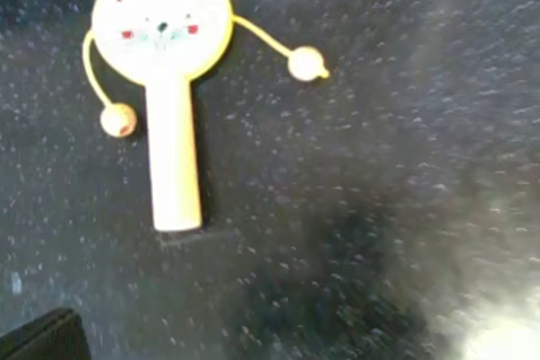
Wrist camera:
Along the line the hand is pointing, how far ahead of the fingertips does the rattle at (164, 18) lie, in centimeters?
12.4 centimeters.
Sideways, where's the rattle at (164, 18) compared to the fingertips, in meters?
Roughly 0.073 meters to the left.
